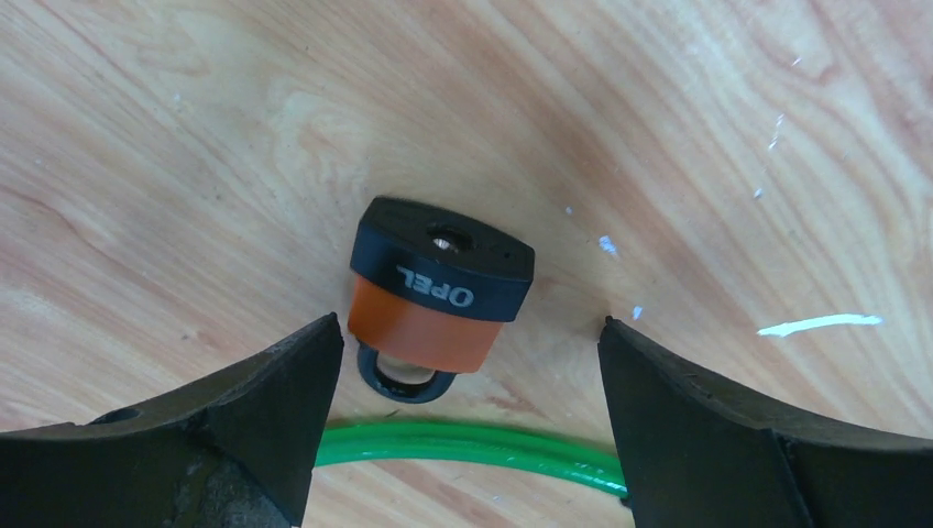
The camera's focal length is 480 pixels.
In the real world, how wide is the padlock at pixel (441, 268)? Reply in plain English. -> A grasp on the padlock at pixel (441, 268) requires a jaw opening of about 41 mm.
